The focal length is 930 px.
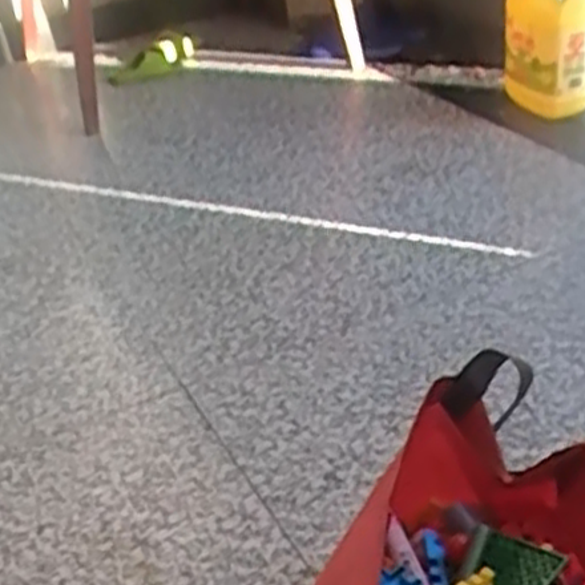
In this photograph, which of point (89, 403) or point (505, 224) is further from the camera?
point (505, 224)

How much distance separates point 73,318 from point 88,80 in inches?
31.26

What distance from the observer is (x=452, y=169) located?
5.138ft

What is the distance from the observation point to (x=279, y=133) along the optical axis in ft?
5.824

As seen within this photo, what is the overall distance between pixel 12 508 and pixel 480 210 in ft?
2.718

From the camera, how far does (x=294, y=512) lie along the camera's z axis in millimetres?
942

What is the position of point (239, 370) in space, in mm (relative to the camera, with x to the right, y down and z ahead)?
(-66, 97, 1162)

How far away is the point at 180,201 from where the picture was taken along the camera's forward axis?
5.141ft

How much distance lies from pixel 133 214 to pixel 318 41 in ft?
2.512

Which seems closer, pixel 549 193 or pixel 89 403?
pixel 89 403

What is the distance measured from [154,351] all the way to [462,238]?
491 millimetres

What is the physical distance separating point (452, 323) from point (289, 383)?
0.232 meters

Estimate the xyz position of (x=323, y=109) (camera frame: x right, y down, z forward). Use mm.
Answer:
(63, -369, 1883)

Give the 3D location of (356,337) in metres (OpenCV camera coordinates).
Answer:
(0.082, 0.057, 1.186)

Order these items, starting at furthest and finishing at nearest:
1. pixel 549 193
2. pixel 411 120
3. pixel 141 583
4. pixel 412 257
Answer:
pixel 411 120 > pixel 549 193 > pixel 412 257 > pixel 141 583

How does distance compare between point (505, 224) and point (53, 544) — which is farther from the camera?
point (505, 224)

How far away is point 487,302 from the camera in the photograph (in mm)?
1224

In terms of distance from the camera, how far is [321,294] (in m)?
1.281

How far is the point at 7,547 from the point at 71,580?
90mm

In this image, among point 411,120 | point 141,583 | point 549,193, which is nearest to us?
point 141,583

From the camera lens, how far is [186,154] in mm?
1732

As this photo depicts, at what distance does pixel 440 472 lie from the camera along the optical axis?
2.295 ft

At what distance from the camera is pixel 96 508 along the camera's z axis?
3.201ft
